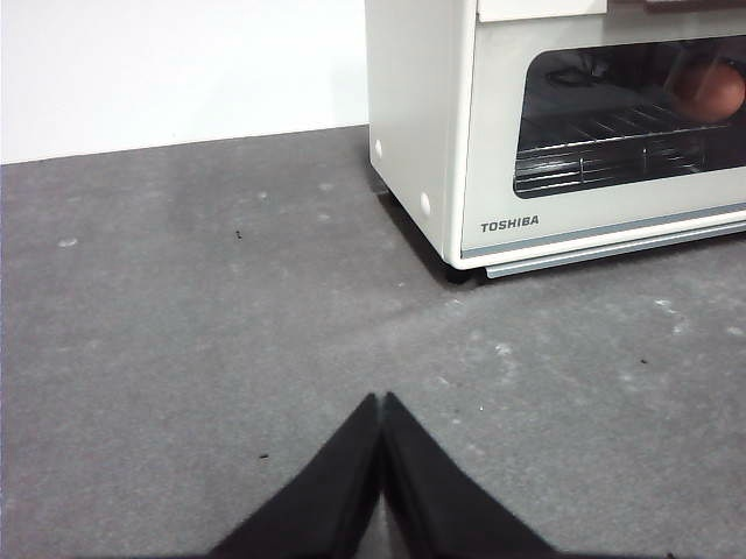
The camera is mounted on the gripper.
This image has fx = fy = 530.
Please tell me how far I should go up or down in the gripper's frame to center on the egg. It's 66 mm up.
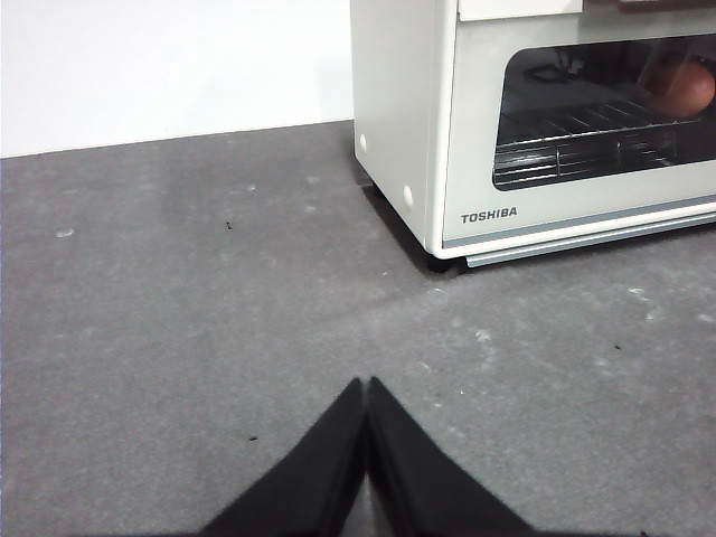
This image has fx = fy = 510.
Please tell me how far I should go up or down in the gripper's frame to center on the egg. It's 65 mm up.
